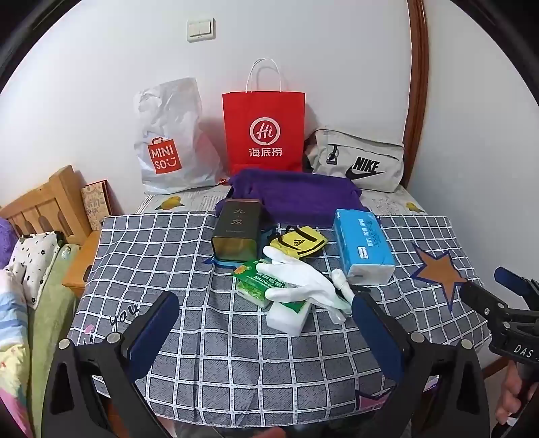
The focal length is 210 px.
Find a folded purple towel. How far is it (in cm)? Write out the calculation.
Position in the image: (296, 197)
Endpoints: (227, 193), (362, 203)
Apparent span = √((362 − 227)² + (203 − 193)²) = 135 px
Physical span ≈ 34.4 cm
Depth = focal length × physical span / apparent span = 210 × 34.4 / 135 = 53.5 cm
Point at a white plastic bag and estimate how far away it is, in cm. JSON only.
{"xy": [168, 134], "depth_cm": 43.6}
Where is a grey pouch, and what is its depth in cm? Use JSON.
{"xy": [360, 162], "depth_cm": 56.1}
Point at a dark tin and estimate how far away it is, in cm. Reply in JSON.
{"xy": [236, 232], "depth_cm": 34.9}
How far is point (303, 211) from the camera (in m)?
0.441
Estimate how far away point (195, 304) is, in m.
0.300
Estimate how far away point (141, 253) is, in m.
0.388
